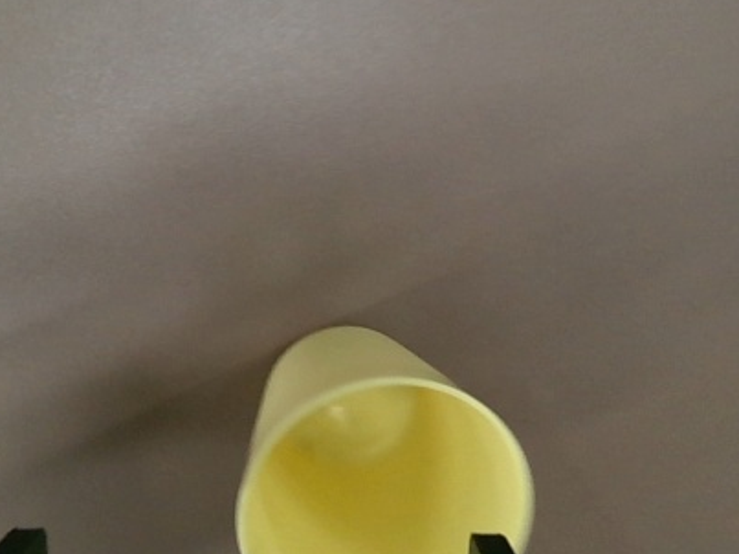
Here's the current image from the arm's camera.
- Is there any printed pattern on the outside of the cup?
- No, it looks plain.
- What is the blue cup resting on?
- The cup is yellow, not blue; it's on a plain greyish-brown surface.
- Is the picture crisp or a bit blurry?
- A bit blurry.
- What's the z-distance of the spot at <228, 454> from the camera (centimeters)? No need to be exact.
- 27 cm
